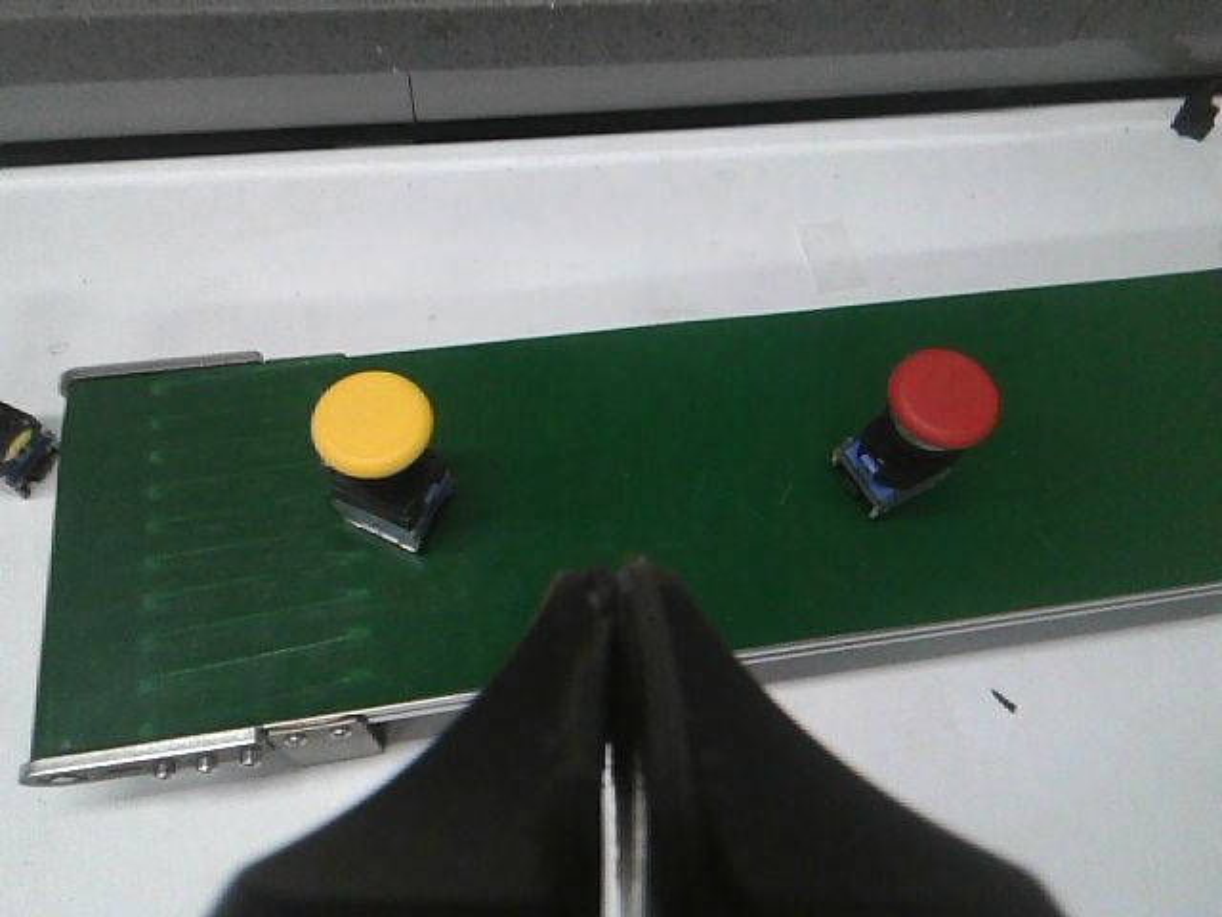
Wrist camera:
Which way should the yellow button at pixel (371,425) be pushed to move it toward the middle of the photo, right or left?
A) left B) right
B
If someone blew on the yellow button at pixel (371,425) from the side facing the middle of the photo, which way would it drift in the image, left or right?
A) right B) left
B
